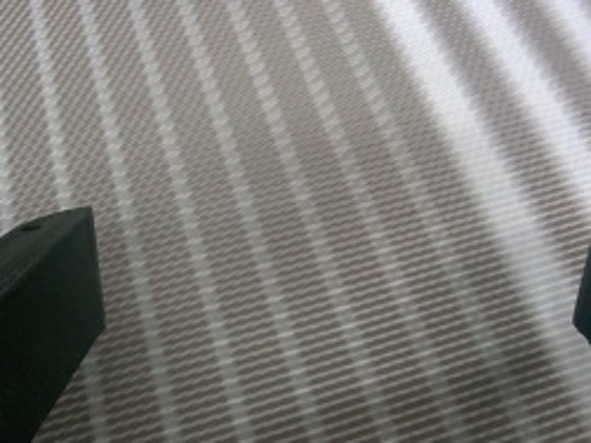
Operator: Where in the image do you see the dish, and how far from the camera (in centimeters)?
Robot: I don't see the dish anywhere in the frame.
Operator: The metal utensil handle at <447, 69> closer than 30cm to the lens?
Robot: I'd need a view that shows the metal utensil handle, and this one doesn't.
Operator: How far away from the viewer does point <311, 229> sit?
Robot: The depth is 13.6cm.
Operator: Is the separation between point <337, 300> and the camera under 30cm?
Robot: yes
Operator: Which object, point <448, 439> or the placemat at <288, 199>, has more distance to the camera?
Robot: The placemat at <288, 199> is more distant.
